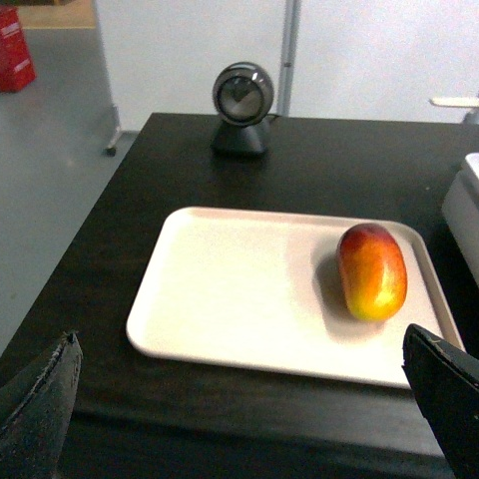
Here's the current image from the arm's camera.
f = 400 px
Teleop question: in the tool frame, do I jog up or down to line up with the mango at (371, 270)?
down
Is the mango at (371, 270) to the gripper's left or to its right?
right
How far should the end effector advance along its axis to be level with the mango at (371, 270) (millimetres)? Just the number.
227
